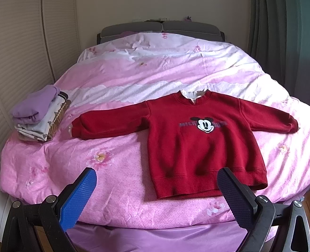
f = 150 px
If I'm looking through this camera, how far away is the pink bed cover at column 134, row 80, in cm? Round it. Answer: The camera is 67 centimeters from the pink bed cover at column 134, row 80.
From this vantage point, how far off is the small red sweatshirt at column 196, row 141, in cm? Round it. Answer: Maybe 40 centimeters.
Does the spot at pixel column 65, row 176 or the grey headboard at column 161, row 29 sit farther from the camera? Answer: The grey headboard at column 161, row 29, it's more distant.
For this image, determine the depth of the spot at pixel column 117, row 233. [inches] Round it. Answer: About 10 inches from the camera.
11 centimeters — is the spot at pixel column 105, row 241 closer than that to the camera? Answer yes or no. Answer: no
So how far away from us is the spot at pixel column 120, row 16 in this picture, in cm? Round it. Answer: The spot at pixel column 120, row 16 sits about 174 centimeters away.
